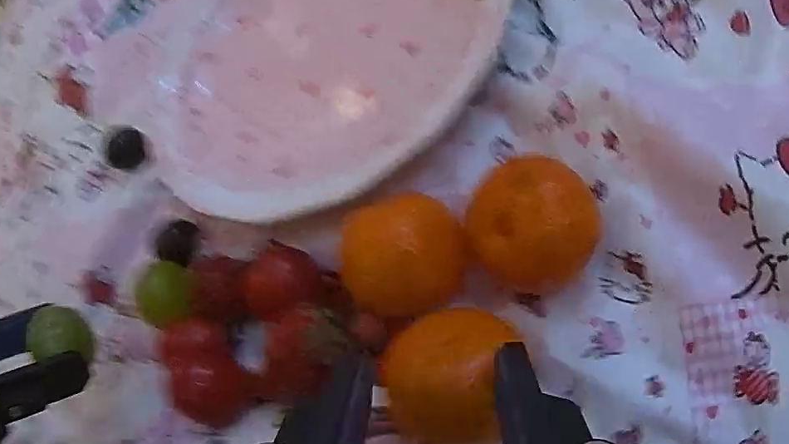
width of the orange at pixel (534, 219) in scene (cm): 4.1
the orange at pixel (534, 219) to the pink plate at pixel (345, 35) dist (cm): 15.2
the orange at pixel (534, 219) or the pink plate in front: orange
